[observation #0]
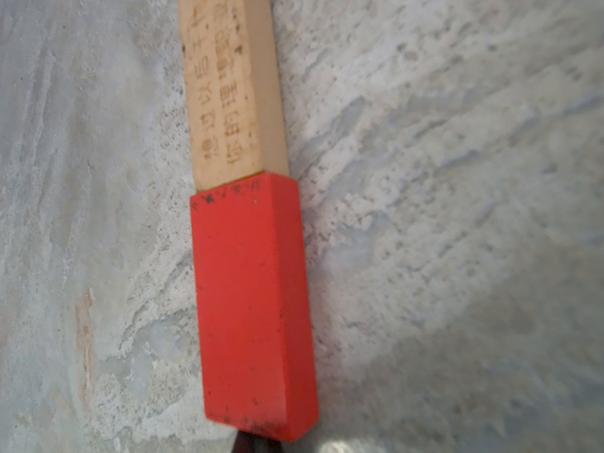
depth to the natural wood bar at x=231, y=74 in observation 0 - 4 inches
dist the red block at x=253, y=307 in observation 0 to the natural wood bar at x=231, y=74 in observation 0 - 2 inches
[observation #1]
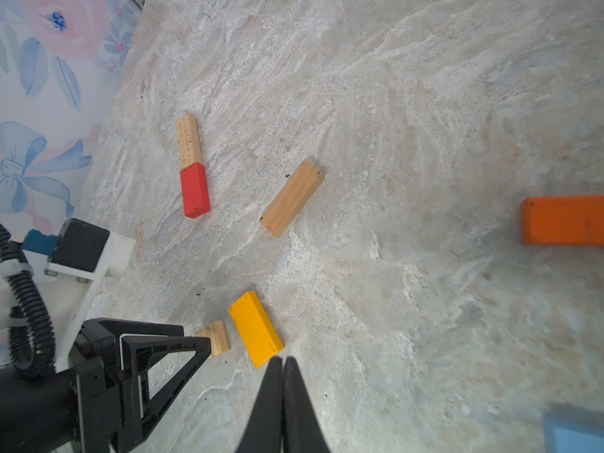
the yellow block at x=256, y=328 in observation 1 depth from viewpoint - 10 inches
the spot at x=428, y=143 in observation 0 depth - 3 inches
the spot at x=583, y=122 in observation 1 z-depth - 8 inches
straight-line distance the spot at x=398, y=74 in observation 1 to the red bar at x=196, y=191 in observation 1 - 10 inches
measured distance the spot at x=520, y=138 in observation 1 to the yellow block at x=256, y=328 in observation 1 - 11 inches
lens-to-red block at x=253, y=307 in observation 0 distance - 3 inches
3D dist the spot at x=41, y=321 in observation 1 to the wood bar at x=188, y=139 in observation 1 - 10 inches
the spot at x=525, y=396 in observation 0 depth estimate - 3 inches
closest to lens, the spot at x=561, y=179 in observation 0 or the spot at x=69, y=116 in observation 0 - the spot at x=561, y=179 in observation 0
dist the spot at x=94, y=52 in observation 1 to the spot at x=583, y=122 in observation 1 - 28 inches
